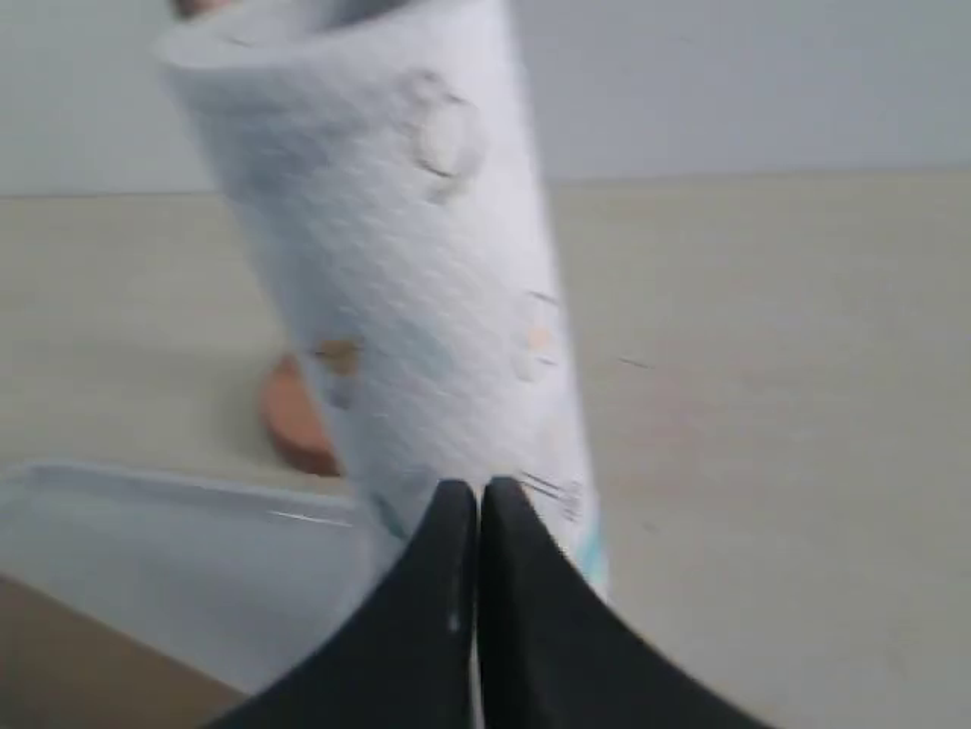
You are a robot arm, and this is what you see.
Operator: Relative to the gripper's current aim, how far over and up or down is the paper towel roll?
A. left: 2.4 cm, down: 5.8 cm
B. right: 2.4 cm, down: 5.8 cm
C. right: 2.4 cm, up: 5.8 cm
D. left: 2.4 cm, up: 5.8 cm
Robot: D. left: 2.4 cm, up: 5.8 cm
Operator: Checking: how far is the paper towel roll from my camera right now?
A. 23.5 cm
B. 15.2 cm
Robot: B. 15.2 cm
